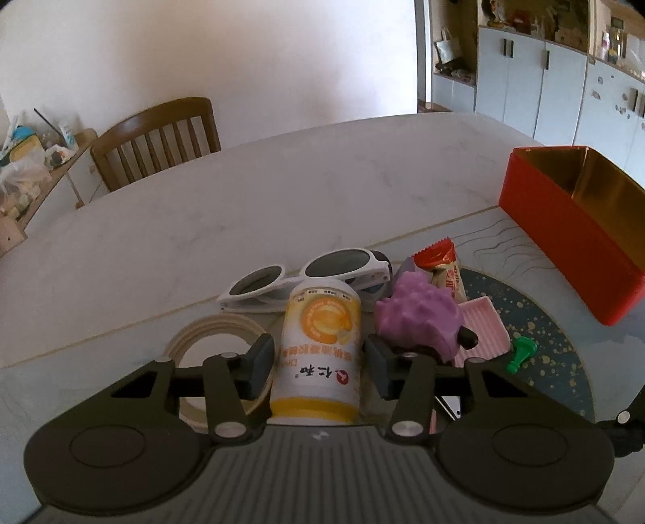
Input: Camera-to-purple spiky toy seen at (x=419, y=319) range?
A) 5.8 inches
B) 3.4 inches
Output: A)
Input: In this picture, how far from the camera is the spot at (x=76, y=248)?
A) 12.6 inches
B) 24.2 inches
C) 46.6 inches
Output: A)
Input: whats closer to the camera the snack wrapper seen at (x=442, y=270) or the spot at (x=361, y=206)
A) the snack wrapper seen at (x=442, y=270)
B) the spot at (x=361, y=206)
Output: A)
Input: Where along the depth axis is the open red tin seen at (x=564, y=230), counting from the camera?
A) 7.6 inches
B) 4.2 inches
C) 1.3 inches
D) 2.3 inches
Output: A)
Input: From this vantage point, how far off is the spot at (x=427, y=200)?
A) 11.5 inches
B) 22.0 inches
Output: A)
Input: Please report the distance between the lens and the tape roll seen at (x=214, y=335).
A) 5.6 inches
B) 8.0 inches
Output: B)
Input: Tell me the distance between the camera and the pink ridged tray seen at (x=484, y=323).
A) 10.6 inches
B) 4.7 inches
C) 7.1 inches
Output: C)
